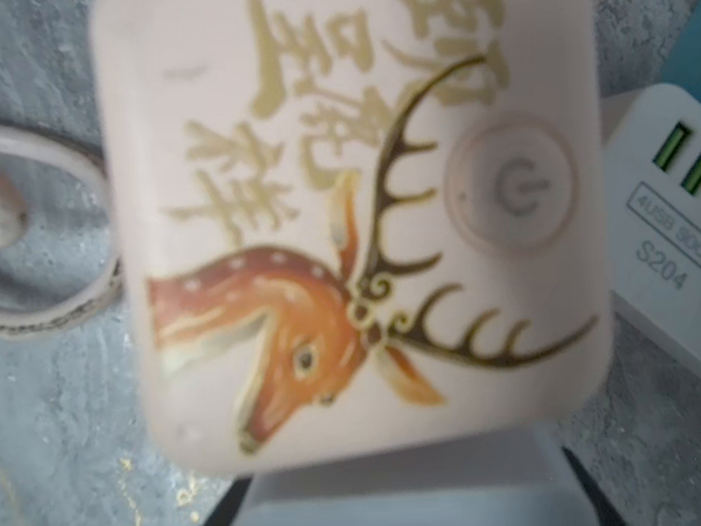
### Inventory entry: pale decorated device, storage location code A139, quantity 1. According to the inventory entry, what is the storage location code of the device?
A139

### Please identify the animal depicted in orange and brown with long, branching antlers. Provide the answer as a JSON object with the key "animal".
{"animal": "deer"}

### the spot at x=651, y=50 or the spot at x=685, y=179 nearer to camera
the spot at x=685, y=179

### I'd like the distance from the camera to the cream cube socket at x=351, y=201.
0.055 m

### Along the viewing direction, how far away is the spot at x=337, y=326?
0.058 m

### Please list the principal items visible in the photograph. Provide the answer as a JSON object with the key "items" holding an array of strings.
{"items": ["pale decorated device with rounded corners", "white unit with USB ports", "pale looped cord-like object", "grey mottled surface"]}

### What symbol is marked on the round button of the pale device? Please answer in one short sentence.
The round button is marked with a power symbol.

